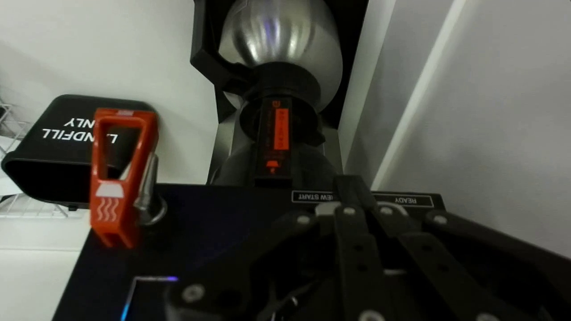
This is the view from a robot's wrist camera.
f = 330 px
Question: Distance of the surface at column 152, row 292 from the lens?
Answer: 6.5 in

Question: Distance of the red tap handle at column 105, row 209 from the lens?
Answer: 5.8 in

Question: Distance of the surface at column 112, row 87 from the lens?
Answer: 22.8 in

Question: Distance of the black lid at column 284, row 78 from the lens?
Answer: 14.2 in

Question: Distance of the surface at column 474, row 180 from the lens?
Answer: 11.4 in

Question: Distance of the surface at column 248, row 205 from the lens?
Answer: 8.0 in

